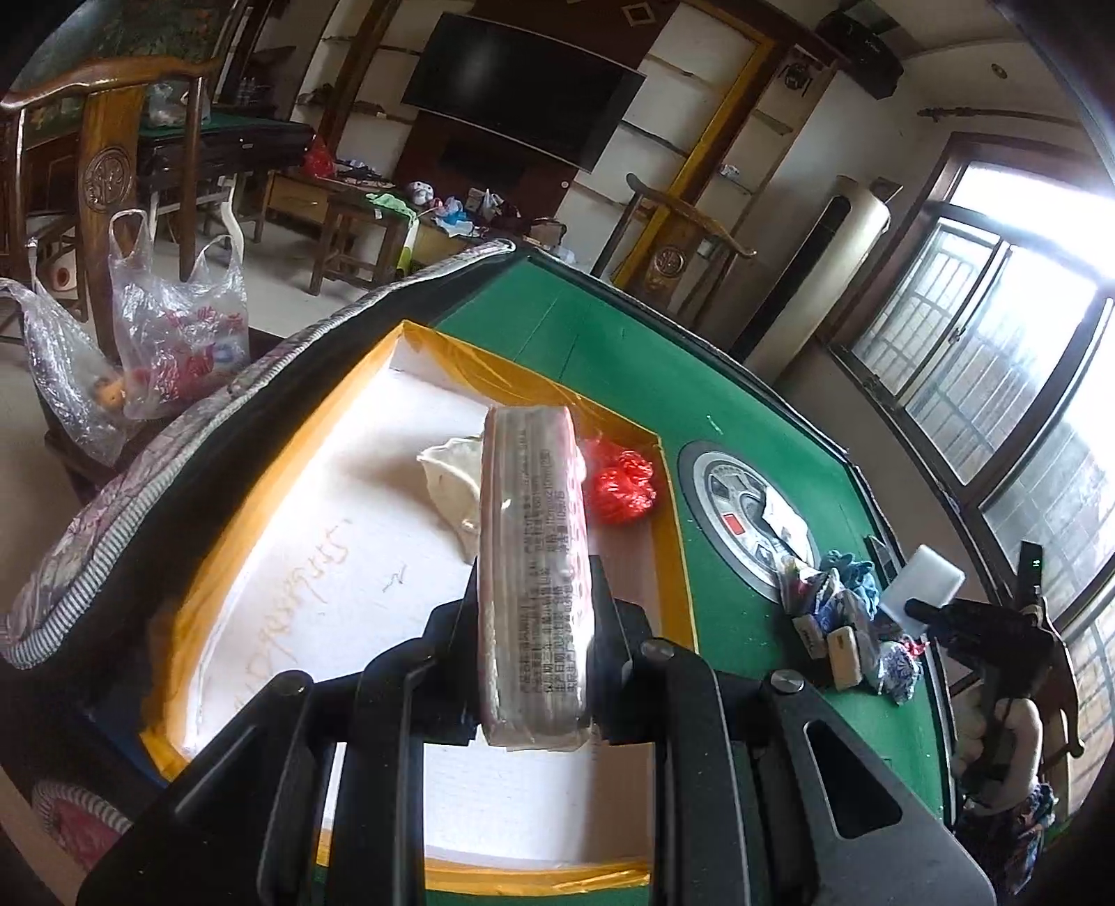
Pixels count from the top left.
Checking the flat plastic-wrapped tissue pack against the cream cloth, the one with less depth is the flat plastic-wrapped tissue pack.
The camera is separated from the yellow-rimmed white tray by 18 cm.
